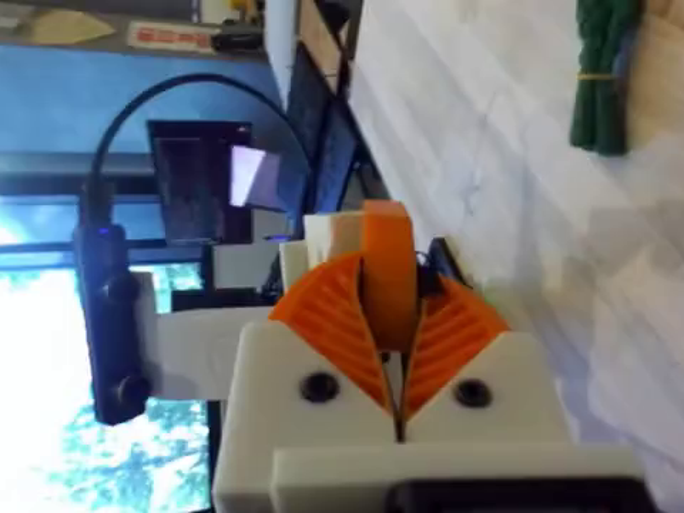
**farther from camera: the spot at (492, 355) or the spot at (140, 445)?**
The spot at (140, 445).

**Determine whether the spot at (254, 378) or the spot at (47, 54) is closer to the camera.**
The spot at (254, 378).

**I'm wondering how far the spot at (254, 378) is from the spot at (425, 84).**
~0.51 metres.

